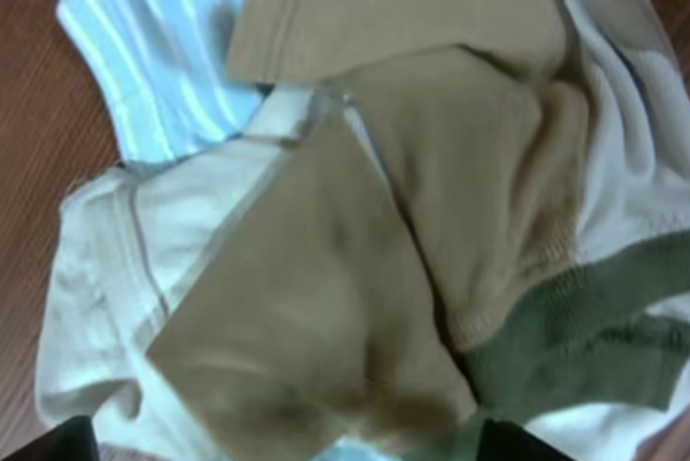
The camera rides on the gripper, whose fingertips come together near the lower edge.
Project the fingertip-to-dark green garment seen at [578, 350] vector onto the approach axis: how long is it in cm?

2.0 cm

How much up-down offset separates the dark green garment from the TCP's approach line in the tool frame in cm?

0.8 cm up

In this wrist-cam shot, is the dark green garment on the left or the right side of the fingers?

Right

